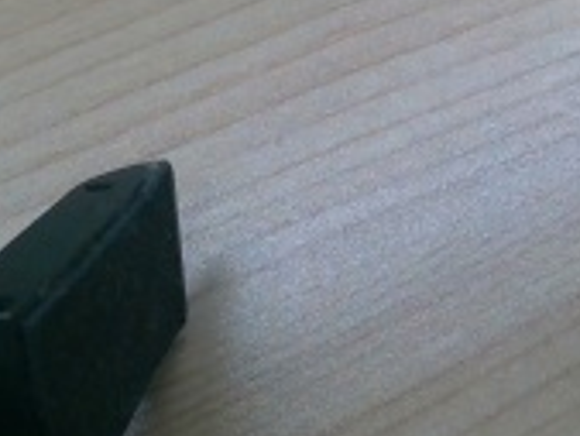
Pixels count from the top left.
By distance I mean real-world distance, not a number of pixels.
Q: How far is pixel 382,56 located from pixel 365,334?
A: Just about 5 cm.
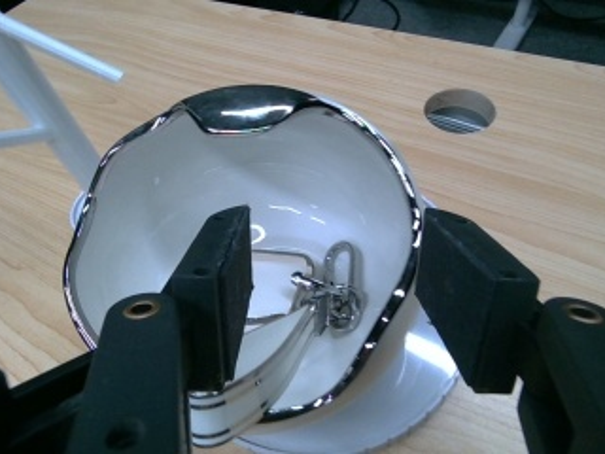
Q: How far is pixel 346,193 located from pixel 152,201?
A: Just about 9 cm.
